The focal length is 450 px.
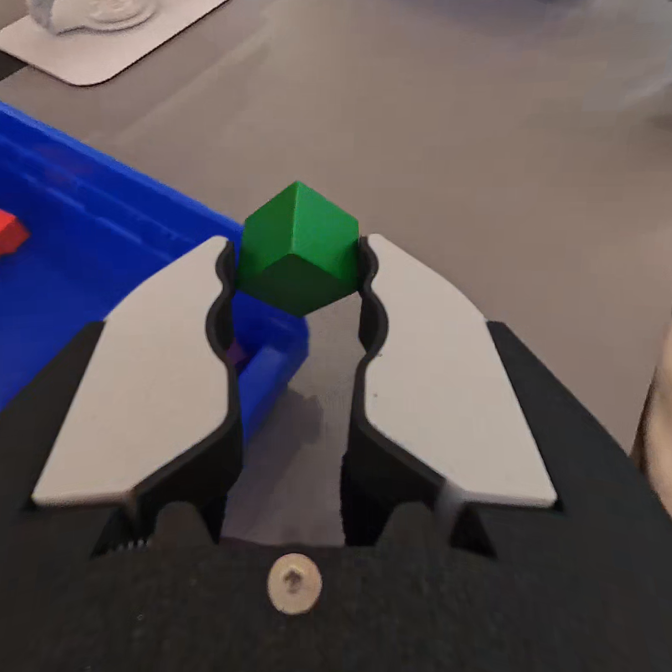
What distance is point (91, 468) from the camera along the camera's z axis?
65 mm

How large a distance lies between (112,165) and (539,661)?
0.737ft

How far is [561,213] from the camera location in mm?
321

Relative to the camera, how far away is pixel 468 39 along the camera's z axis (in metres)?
0.415

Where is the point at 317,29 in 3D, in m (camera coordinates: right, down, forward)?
(-0.020, -0.320, 0.420)

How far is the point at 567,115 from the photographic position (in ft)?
1.206

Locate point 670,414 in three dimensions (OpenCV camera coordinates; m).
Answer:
(0.235, 0.050, 0.351)

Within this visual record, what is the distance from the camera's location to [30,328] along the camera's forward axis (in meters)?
0.267

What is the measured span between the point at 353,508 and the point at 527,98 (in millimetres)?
360

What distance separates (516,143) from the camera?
351 mm

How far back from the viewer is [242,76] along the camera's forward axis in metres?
0.384

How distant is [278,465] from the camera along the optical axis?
24.2 cm

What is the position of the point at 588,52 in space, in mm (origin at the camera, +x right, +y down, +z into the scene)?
(237, -272, 407)

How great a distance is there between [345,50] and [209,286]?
0.409m

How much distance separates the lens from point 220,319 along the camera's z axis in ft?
0.317
